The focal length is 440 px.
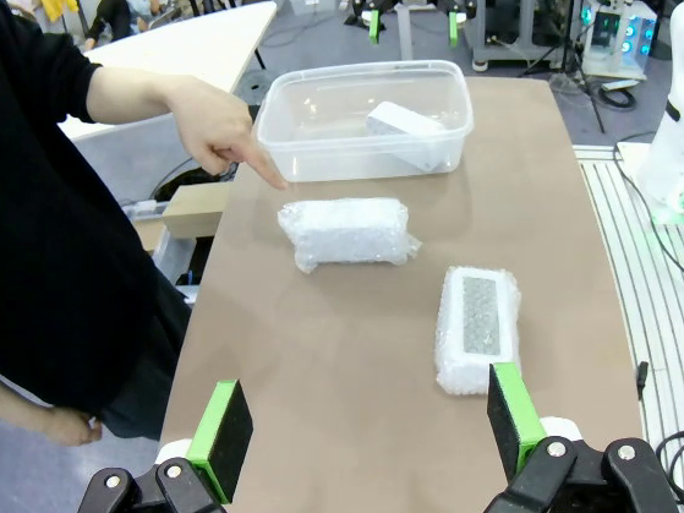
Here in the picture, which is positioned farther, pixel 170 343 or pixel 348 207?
pixel 170 343

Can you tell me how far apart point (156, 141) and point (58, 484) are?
1938 mm

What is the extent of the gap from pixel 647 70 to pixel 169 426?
3.174 metres

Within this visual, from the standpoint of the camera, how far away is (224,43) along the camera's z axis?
114.1 cm

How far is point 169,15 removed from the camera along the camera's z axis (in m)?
3.583

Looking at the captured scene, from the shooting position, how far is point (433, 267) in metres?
0.601

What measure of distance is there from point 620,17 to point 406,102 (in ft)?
7.221

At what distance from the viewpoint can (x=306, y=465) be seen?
18.52 inches

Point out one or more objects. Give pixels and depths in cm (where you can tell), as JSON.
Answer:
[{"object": "clear plastic bin", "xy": [288, 96]}, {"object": "bare white clock", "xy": [405, 123], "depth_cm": 67.4}]

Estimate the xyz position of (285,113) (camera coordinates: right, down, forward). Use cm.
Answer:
(-10.2, -25.5, 76.3)

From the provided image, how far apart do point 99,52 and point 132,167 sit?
1.075m

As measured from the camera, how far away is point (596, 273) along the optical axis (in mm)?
553

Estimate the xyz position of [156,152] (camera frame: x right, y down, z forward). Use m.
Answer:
(-1.086, -0.603, 2.394)

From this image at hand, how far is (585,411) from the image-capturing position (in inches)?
17.70

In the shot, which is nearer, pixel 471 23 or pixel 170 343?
pixel 170 343

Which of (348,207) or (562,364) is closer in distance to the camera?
(562,364)

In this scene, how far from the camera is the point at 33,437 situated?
4.809ft

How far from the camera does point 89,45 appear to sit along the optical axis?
10.083 ft
